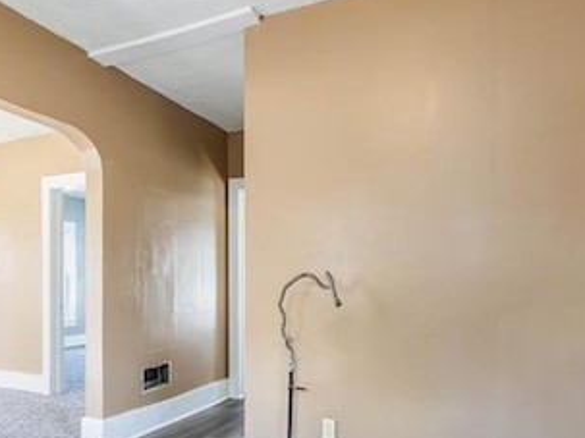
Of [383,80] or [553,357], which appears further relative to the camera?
[383,80]

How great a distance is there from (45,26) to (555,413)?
339 centimetres

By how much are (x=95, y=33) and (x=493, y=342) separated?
9.30ft

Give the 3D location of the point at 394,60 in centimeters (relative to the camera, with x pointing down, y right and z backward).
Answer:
(-78, 50, -264)

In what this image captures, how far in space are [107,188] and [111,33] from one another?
99cm

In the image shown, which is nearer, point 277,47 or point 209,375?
point 277,47

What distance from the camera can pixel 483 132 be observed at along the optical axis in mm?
2433

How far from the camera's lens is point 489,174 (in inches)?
94.5

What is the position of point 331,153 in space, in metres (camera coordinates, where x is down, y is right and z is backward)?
(-0.33, 0.19, -2.71)

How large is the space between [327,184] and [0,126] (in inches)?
141

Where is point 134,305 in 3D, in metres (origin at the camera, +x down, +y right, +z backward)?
(0.67, -1.20, -3.54)

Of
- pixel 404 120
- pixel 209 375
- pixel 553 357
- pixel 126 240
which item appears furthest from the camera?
pixel 209 375

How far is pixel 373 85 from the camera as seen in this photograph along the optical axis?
2665 millimetres

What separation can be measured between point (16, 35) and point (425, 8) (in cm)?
222

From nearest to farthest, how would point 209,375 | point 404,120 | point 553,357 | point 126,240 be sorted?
1. point 553,357
2. point 404,120
3. point 126,240
4. point 209,375

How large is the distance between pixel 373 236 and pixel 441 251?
0.34m

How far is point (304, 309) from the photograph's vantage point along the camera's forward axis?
268 cm

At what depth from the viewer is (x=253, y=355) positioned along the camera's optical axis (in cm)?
276

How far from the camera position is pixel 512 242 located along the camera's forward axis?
233 centimetres

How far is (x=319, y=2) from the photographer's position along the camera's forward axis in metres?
2.83

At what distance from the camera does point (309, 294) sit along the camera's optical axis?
268 centimetres

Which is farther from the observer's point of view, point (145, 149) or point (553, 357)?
point (145, 149)

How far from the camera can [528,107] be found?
2.37 metres
